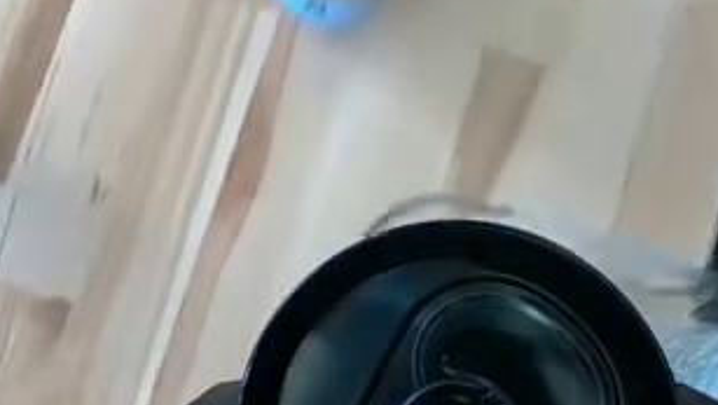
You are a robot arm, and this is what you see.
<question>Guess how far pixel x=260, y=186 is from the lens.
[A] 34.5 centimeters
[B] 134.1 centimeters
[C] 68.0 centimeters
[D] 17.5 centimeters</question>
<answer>A</answer>
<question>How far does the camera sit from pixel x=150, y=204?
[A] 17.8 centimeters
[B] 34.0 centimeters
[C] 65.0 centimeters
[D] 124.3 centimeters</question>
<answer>B</answer>
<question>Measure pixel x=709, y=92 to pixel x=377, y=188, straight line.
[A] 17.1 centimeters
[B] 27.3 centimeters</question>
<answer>A</answer>
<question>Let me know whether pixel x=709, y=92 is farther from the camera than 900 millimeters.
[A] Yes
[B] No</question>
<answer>B</answer>
